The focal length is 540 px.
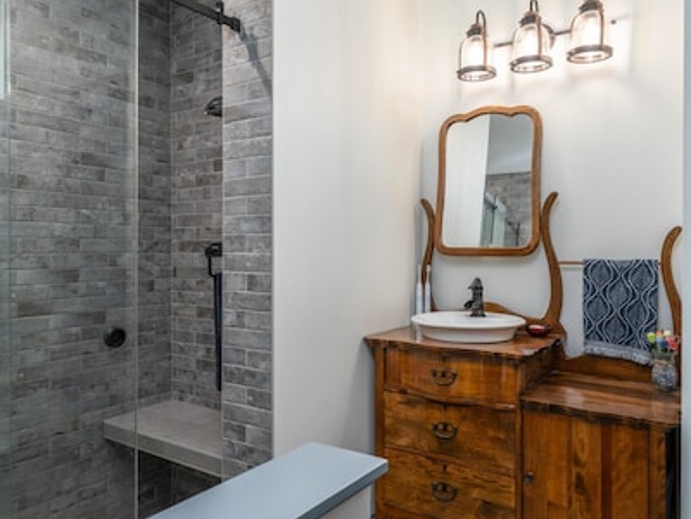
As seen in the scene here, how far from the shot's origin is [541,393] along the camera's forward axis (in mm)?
2132

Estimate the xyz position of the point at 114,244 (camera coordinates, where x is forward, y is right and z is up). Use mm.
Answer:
(2356, -1002, 65)

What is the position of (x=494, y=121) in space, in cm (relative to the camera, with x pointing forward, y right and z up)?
(271, 75, 69)

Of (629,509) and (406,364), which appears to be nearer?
(629,509)

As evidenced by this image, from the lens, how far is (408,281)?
289 cm

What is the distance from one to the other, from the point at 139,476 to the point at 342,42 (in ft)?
7.80

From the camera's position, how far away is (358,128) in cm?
246

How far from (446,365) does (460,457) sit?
366mm

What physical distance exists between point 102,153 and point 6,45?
1.99ft

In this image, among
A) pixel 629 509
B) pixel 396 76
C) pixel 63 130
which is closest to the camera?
pixel 629 509

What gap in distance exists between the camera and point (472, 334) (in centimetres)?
228

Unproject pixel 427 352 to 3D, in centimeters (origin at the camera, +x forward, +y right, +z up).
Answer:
(228, 34, -38)

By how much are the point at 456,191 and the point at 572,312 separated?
32.3 inches

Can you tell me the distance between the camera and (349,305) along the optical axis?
95.0 inches

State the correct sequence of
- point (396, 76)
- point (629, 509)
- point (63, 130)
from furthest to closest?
1. point (396, 76)
2. point (63, 130)
3. point (629, 509)

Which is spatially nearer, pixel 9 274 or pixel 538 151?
pixel 9 274

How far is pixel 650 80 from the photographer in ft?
7.66

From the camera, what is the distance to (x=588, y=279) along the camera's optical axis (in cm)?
242

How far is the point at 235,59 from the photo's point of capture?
2.11 metres

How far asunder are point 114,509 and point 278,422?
39.7 inches

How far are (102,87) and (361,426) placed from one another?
1.89m

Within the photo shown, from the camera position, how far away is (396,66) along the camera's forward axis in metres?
2.74

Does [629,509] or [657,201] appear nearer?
[629,509]
